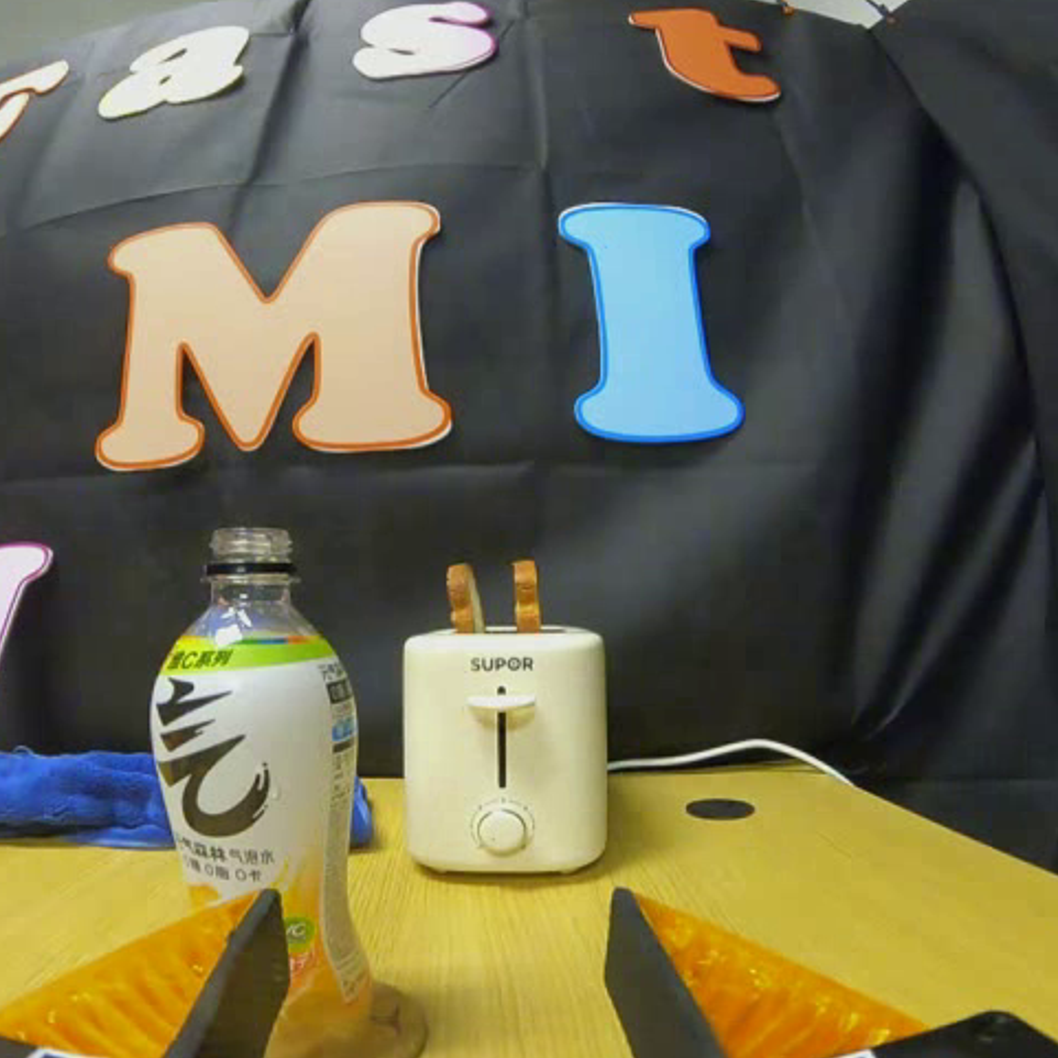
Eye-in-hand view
<question>How broad is the white toaster at [509, 718] in millimetres? Roughly is fine. Reply in plain English.</question>
<answer>Just about 121 mm.</answer>
